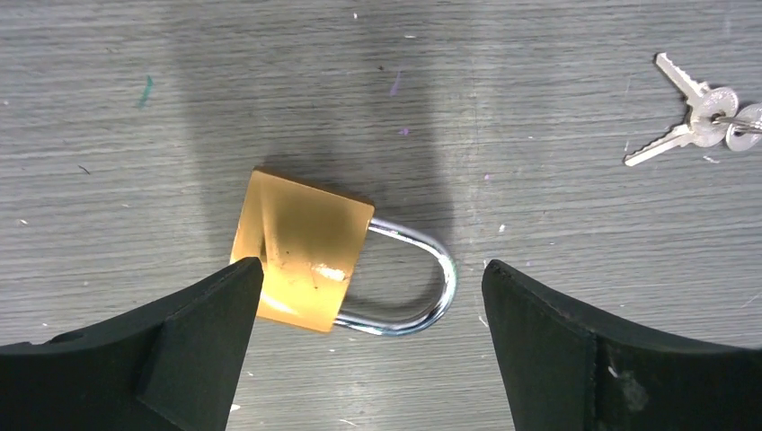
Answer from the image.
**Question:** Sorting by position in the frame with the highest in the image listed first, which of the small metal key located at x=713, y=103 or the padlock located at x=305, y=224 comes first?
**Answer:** the small metal key

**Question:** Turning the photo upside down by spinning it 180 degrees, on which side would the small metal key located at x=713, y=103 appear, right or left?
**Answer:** left

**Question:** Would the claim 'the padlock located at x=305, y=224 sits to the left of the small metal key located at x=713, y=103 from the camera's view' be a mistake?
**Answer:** no

